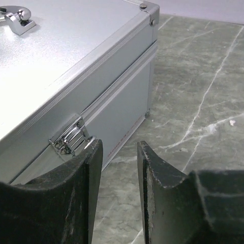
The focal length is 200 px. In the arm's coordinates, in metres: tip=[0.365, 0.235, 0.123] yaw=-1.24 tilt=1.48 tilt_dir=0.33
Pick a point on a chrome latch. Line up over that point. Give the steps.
Chrome latch: at (70, 136)
Where the gripper would land: (130, 186)
Error right in the picture ~ -0.039 m
Error up in the picture ~ 0.003 m
Picture right, in the arm's axes = (cos(yaw), sin(yaw)) = (cos(-1.24), sin(-1.24)) = (0.325, -0.946)
Picture up, in the arm's axes = (-sin(yaw), cos(yaw)) = (0.946, 0.325)
Move = error right * picture right + error up * picture up = -0.039 * (0.325, -0.946) + 0.003 * (0.946, 0.325) = (-0.010, 0.038) m
Goal = tip + move = (0.365, 0.235) + (-0.010, 0.038) = (0.355, 0.273) m
Distance to move = sqrt((-0.010)**2 + 0.038**2) = 0.039 m
Lined up before the move (within 0.02 m)? 0.039 >= 0.02, so no
